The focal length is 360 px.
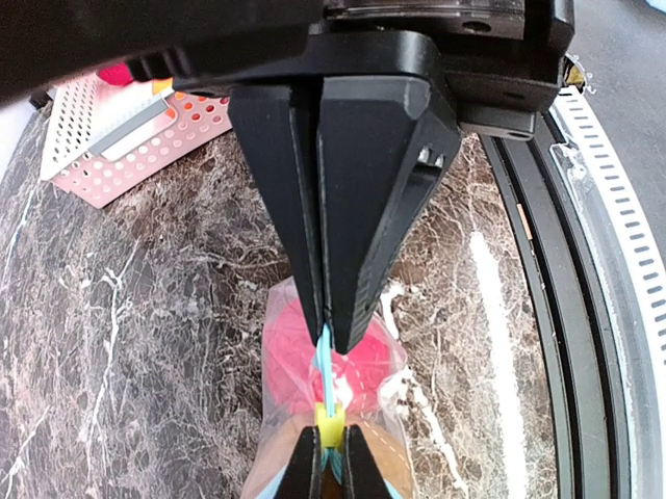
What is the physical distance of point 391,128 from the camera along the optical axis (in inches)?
2.48

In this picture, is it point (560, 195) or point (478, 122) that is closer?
point (478, 122)

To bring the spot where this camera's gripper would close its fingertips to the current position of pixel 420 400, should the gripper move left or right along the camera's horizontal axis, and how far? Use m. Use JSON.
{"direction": "right", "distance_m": 0.058}

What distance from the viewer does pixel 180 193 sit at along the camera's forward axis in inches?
12.16

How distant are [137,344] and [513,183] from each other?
0.325 metres

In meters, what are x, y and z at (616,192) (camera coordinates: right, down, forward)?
(0.236, -0.047, 0.218)

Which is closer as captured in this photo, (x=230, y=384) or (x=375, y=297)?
(x=375, y=297)

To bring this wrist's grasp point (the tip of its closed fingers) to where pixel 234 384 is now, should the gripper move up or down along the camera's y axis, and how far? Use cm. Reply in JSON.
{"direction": "down", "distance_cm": 3.8}

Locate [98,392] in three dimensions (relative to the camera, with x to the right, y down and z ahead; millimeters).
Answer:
(-195, 122, 249)

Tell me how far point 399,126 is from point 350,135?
0.010 m

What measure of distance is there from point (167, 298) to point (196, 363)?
61 mm

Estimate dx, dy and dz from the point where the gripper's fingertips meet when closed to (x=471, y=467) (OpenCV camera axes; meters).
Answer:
(0.088, 0.079, 0.086)

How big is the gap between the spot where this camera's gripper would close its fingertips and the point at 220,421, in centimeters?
16.3

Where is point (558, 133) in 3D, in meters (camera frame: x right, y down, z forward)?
(0.201, -0.101, 0.249)

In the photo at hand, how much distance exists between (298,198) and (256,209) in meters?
0.207

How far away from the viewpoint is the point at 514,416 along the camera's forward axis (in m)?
0.185

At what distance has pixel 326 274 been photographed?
9.4 cm

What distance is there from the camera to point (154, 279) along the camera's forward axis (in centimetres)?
27.9

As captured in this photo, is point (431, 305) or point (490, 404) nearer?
point (490, 404)

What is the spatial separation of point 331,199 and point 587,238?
0.234 m

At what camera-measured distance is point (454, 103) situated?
91 millimetres

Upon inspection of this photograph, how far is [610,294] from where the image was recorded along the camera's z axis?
0.636 ft

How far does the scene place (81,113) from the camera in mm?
362

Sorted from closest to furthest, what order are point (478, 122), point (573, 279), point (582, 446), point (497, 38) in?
point (497, 38), point (478, 122), point (582, 446), point (573, 279)

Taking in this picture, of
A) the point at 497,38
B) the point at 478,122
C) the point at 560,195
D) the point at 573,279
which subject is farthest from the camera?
the point at 560,195

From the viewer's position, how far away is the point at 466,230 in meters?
0.239

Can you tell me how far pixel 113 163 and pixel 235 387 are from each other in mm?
228
